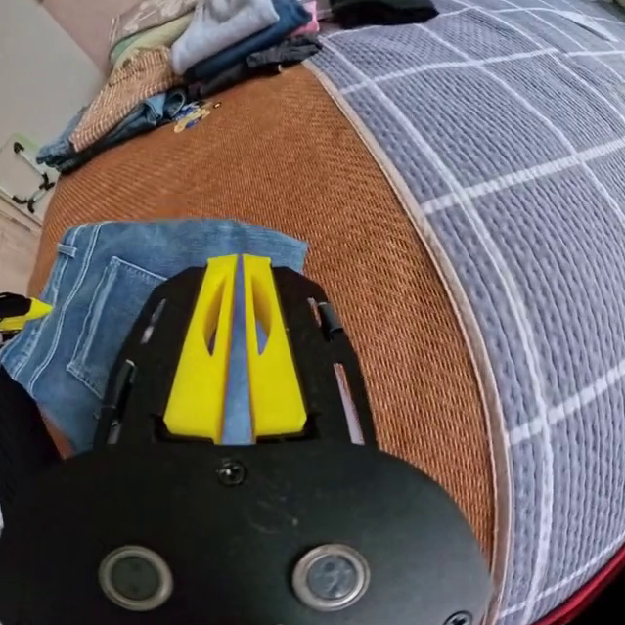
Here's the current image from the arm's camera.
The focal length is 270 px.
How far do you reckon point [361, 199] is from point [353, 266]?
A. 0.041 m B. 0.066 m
B. 0.066 m
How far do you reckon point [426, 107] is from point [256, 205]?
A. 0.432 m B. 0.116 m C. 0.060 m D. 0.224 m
D. 0.224 m
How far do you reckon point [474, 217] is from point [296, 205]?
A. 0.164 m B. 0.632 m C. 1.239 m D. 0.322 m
A. 0.164 m
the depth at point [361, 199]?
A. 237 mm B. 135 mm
A. 237 mm
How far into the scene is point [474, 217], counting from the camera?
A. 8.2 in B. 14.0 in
A. 8.2 in
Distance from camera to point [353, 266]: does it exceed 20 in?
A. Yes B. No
B. No
